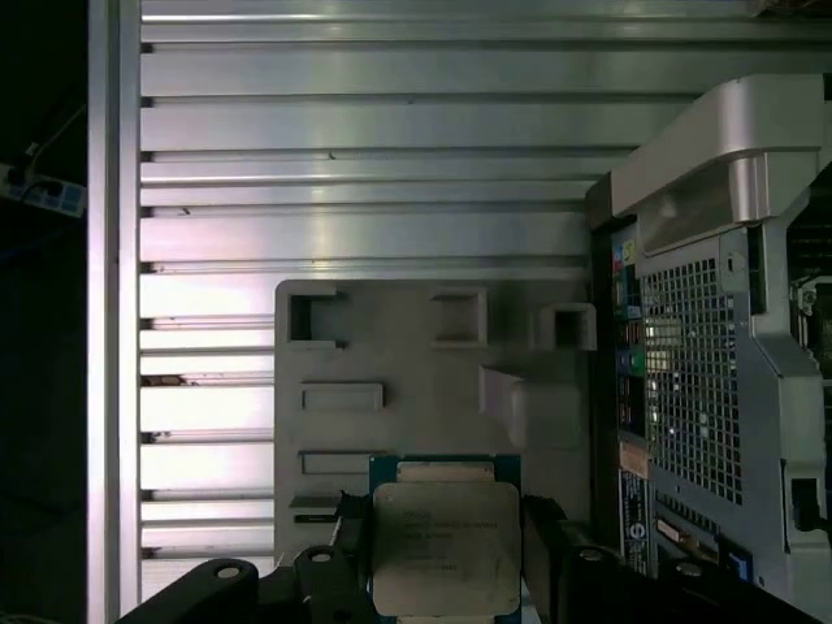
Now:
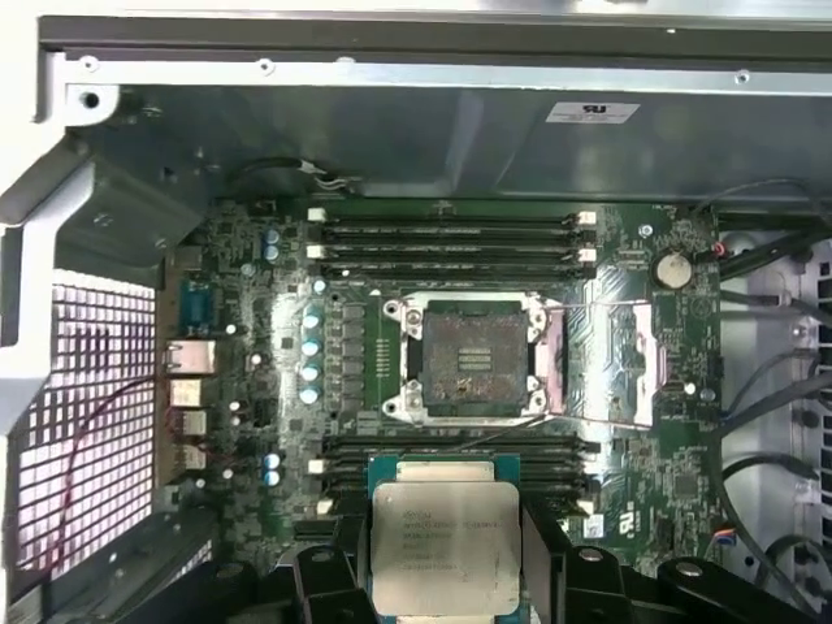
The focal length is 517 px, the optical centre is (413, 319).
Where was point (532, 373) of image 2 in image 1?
out of view
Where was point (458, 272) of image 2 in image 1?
out of view
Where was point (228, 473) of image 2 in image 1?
[672, 428]
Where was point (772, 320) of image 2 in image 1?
out of view
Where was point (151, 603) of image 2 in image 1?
on the gripper
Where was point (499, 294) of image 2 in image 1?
out of view
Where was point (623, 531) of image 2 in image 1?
out of view
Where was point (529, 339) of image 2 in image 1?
out of view
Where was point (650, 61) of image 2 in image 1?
out of view
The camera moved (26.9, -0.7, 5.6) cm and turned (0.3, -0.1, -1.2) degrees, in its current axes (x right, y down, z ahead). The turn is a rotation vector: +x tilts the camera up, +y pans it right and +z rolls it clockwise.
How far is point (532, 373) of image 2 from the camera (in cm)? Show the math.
Match in image 1: out of view, so can't triangulate
Estimated depth ~ 29.1 cm
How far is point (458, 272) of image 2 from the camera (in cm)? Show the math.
Match in image 1: out of view, so can't triangulate
Estimated depth ~ 29.5 cm
